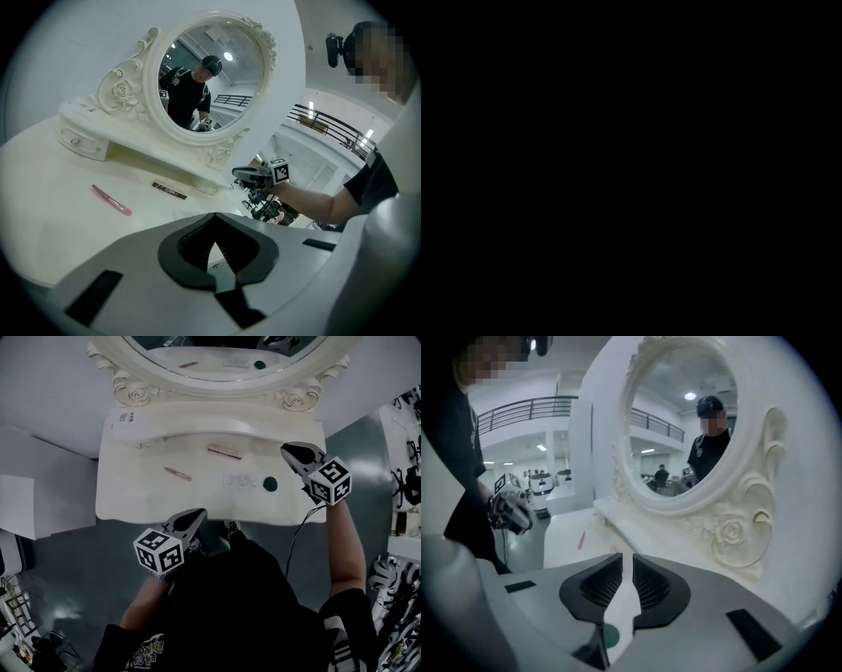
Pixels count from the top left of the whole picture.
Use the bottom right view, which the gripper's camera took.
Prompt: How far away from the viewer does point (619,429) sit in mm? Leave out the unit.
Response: 432

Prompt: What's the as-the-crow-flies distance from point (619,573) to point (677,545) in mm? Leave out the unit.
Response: 215

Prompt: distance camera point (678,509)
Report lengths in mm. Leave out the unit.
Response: 248

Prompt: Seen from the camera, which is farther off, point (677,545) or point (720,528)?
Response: point (677,545)

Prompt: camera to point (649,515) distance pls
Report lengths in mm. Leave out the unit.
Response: 362

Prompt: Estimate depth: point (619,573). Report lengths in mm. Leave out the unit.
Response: 98

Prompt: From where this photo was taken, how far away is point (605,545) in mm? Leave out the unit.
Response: 374

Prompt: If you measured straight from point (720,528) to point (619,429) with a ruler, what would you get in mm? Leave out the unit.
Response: 563

